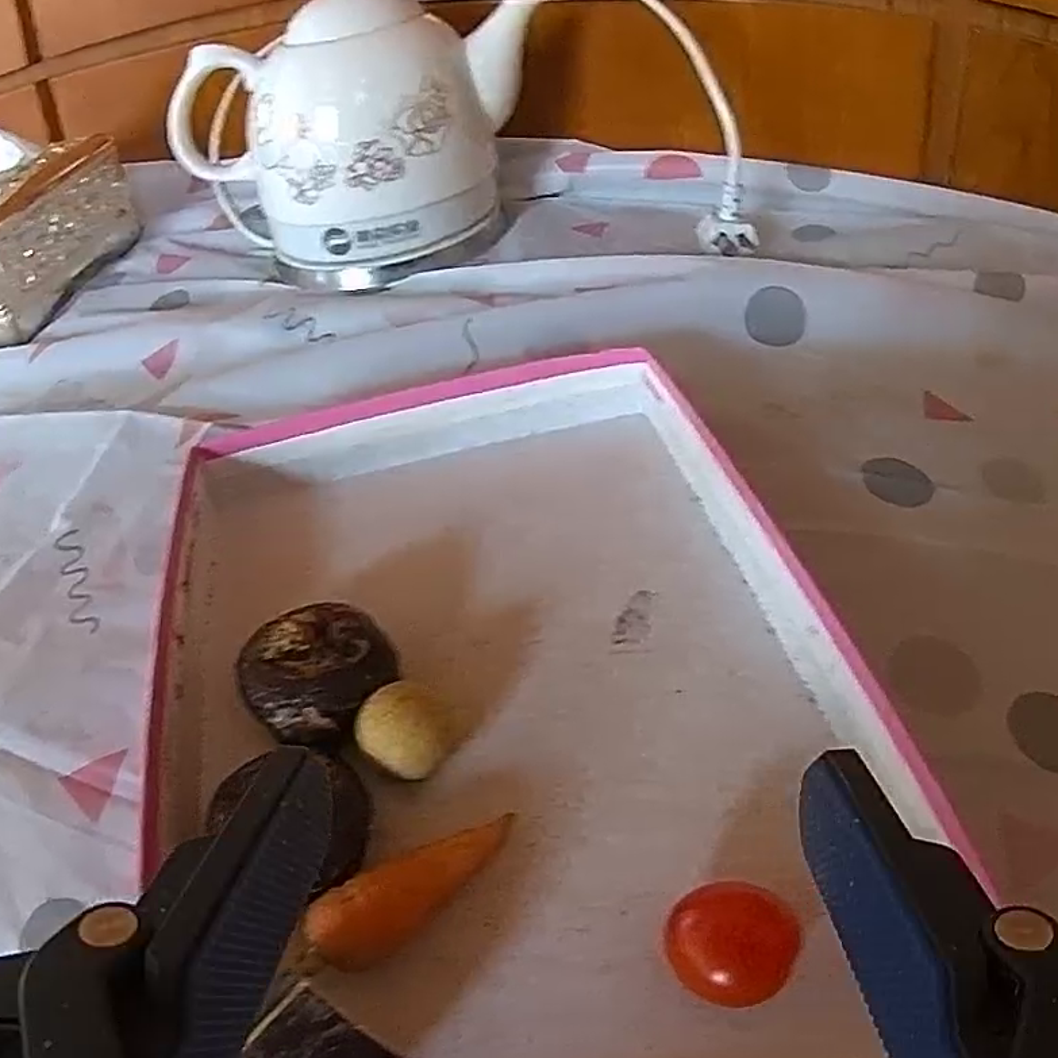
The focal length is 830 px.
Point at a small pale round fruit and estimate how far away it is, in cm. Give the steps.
Location: (404, 728)
Edge pixels: (379, 691), (424, 780)
Span in the image = √((424 - 379)² + (780 - 691)²) = 100 px
Real span ≈ 2.6 cm
Distance from the camera = focal length · real span / span in the image = 830 · 2.6 / 100 = 21.6 cm
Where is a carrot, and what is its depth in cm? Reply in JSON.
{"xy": [407, 889], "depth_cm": 18.0}
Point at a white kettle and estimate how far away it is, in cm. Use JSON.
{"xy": [374, 131], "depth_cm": 39.8}
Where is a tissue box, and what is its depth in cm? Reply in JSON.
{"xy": [16, 242], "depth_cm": 44.5}
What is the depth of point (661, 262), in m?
0.391
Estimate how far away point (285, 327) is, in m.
0.412
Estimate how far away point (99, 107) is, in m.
0.591
